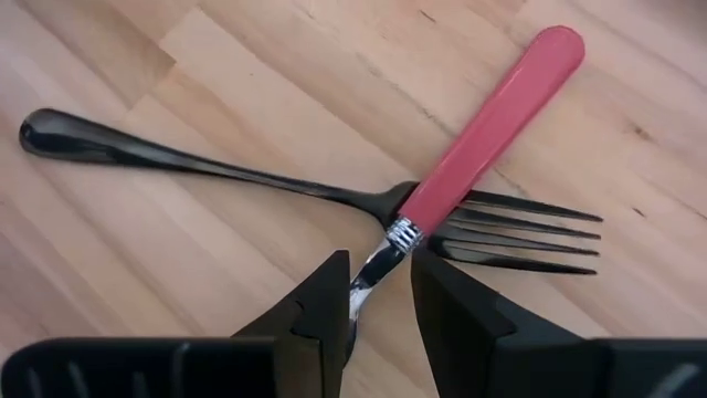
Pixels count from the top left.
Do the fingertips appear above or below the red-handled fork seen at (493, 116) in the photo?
Below
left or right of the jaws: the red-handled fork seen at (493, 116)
Right
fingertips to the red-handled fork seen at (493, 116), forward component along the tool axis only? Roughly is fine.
~3 cm
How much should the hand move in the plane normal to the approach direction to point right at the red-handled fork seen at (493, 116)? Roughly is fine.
Right 4 cm, up 4 cm
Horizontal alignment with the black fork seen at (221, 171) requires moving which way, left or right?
Left
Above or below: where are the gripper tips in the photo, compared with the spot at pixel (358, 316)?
Above
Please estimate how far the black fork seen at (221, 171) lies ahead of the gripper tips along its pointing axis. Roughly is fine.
~3 cm
